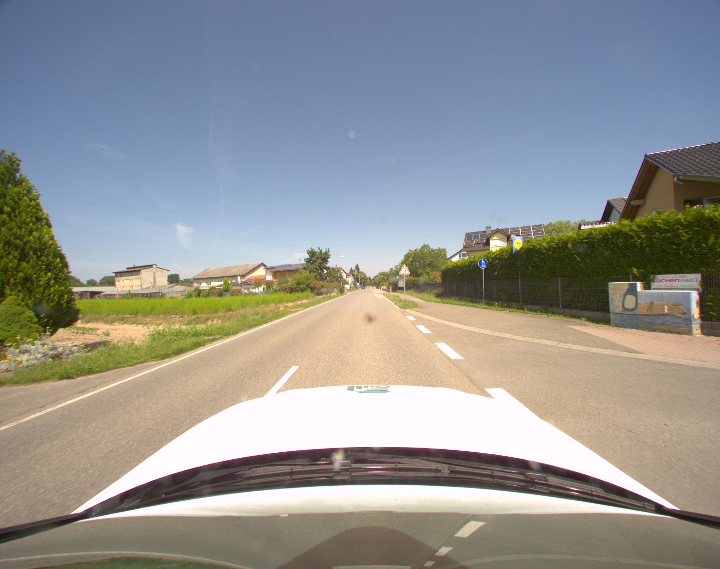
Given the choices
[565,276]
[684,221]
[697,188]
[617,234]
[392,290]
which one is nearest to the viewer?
[684,221]

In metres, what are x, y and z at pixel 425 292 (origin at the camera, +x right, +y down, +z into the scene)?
(7.82, 1.21, 34.61)

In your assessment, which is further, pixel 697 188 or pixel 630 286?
pixel 697 188

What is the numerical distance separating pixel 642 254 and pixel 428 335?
707cm

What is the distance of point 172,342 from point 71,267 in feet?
15.8

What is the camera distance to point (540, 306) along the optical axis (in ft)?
39.9

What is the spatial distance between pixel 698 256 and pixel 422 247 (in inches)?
2034

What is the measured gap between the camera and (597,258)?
9.48 m

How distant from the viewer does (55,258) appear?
8.15 meters

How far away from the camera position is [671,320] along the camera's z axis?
7418mm

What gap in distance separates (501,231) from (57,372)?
4978 cm

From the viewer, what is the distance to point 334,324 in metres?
10.6

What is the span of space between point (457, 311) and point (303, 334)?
8.66 m

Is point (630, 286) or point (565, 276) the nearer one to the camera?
point (630, 286)

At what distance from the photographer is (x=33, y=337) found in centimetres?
640

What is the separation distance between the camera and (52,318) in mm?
7913

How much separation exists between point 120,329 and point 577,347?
75.8 feet

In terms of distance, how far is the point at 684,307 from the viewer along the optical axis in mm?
7166

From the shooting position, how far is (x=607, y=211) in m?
29.9

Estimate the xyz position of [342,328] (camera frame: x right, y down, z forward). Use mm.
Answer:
(-810, 1597, 9613)

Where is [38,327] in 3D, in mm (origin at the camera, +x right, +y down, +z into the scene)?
(-7916, 1064, 6522)

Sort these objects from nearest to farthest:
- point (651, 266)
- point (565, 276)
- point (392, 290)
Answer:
point (651, 266)
point (565, 276)
point (392, 290)

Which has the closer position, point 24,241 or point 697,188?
point 24,241
